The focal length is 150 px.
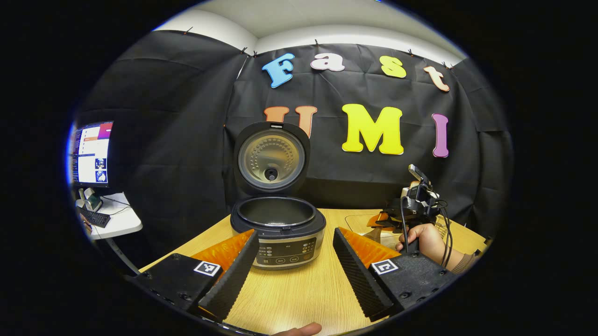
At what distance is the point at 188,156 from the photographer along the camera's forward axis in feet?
2.233

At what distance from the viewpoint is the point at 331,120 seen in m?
0.734

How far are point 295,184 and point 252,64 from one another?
1.151m

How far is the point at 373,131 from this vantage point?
65.1 cm

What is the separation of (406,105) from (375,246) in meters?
0.851

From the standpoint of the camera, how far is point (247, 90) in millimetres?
858

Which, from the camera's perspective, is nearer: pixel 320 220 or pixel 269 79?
pixel 320 220

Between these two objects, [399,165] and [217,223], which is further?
[399,165]

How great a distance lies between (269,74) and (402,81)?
88.6 cm

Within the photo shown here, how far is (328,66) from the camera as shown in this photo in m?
0.712

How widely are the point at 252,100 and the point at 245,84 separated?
19.3 cm

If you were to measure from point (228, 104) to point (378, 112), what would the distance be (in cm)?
94.2

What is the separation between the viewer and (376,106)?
25.01 inches

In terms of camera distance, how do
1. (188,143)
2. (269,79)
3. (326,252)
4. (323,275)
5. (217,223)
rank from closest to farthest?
(323,275) < (326,252) < (217,223) < (188,143) < (269,79)

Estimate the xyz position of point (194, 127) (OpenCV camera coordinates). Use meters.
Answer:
(-0.620, -0.284, 0.689)

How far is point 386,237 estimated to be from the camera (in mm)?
382

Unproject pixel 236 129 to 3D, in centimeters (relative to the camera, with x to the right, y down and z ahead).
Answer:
(-38.5, -28.5, 83.9)

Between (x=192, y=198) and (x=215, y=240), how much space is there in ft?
1.702

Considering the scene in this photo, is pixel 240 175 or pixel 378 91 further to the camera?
pixel 378 91

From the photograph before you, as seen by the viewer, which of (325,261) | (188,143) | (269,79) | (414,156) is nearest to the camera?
(325,261)

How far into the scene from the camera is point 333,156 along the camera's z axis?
0.729 meters

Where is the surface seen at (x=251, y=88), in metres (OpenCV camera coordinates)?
(-0.327, -0.644, 0.858)

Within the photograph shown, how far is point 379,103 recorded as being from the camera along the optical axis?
629 mm
